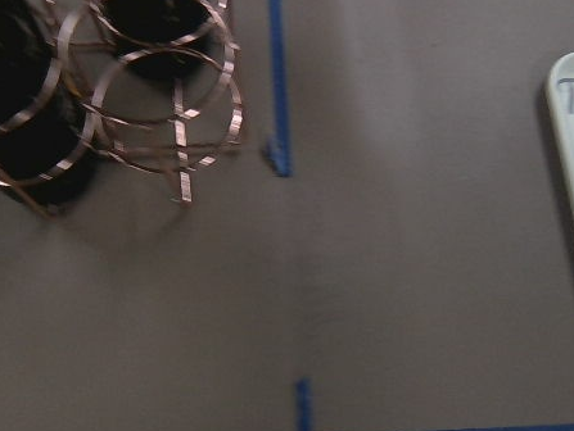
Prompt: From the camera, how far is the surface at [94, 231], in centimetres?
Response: 40.1 centimetres

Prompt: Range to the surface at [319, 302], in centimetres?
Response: 38.8 centimetres

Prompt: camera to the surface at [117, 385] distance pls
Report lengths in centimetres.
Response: 36.8 centimetres

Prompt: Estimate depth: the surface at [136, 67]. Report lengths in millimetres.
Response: 436 millimetres

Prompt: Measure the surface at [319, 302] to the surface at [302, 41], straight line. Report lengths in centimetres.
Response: 20.0 centimetres

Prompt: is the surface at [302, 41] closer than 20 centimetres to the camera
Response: no

